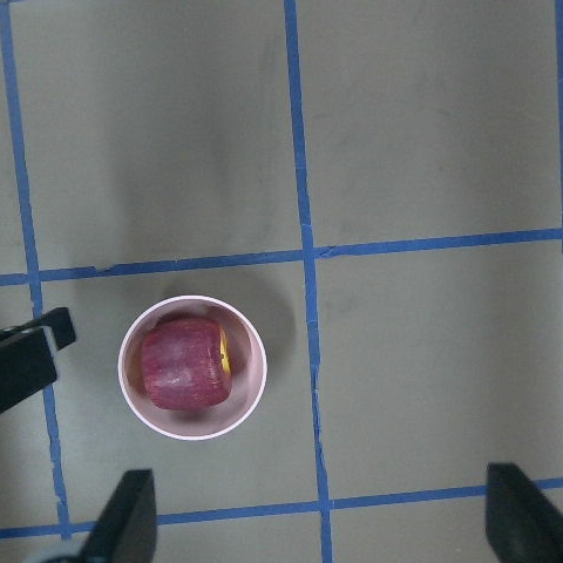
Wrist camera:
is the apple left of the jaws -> yep
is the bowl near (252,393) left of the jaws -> yep
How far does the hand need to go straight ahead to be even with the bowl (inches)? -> Estimated 12 in.
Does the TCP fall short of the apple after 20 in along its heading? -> nope
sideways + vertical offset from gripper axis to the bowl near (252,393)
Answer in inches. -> It's 1 in left and 3 in down.
